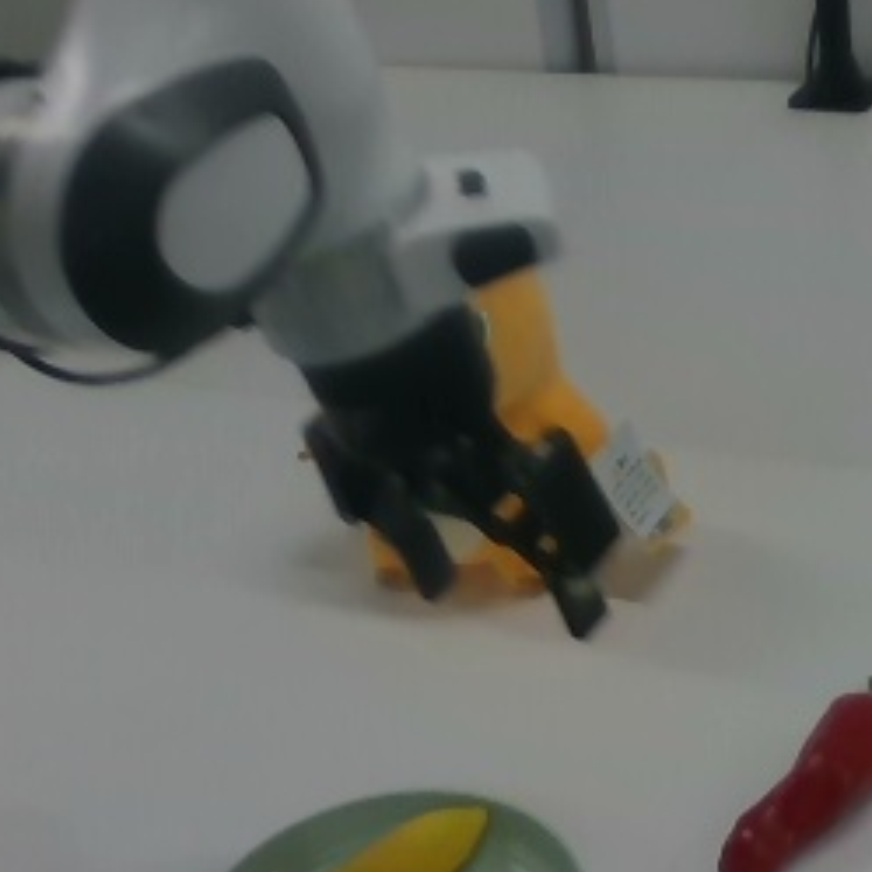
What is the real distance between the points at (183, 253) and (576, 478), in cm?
21.4
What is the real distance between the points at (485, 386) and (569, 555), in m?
0.077
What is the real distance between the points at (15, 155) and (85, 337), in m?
0.065
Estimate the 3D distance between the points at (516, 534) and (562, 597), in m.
0.037
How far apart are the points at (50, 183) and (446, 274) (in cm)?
17.1
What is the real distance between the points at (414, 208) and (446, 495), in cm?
13.1
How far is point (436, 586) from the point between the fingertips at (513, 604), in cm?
4.3
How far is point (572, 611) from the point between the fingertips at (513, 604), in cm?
5.2
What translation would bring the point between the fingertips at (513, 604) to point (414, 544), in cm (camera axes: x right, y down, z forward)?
-4.5, -2.7, 0.9
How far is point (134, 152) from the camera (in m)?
0.704
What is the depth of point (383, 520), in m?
0.948
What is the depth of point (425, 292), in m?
0.817
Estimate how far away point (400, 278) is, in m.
0.811
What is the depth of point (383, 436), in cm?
85.6
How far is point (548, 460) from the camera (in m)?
0.855
